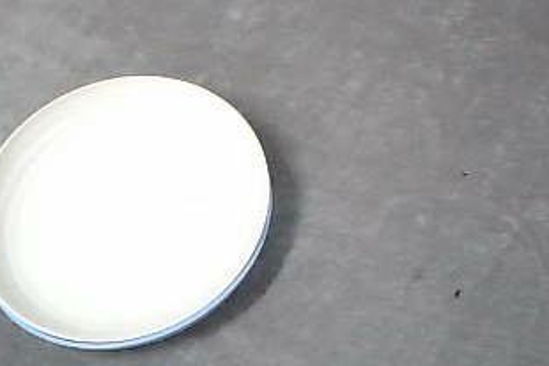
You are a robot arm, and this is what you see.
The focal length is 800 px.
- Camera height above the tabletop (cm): 43.9
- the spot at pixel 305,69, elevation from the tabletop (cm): 0.0
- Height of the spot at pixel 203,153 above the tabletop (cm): 1.6
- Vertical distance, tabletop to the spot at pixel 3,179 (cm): 2.3
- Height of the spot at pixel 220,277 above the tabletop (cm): 1.7
